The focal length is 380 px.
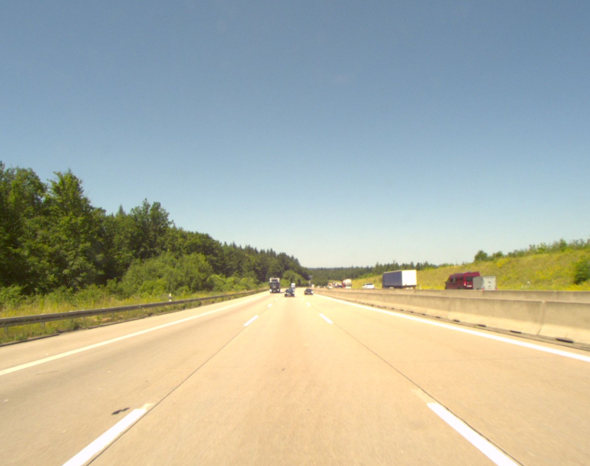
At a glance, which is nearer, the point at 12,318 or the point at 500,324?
the point at 500,324

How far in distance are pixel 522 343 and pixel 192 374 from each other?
8.70 m

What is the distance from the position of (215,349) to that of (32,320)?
312 inches

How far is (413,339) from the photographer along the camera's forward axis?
11134mm

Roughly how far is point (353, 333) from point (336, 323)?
13.1ft

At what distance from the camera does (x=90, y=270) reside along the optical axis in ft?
159

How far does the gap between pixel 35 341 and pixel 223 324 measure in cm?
761

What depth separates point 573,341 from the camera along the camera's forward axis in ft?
29.5

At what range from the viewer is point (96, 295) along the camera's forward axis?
30.1 meters

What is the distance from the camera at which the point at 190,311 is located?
28674mm

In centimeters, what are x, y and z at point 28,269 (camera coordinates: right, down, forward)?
(-2718, 377, 3806)

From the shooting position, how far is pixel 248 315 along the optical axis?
23.4m

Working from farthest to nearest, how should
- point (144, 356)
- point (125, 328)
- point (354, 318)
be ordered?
point (354, 318) → point (125, 328) → point (144, 356)

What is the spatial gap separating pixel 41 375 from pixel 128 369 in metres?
1.73

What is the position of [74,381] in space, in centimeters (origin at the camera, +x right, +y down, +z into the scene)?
(-423, 284, 683)

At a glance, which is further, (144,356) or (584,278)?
(584,278)

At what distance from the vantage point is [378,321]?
17203 millimetres

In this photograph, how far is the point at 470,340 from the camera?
35.2 ft

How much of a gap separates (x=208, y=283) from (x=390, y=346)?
56116 mm

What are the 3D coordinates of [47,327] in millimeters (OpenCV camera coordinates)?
(-9921, 3784, 14586)

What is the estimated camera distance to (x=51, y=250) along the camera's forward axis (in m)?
41.4

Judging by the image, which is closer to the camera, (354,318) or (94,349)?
(94,349)

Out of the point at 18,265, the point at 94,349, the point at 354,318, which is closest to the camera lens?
the point at 94,349
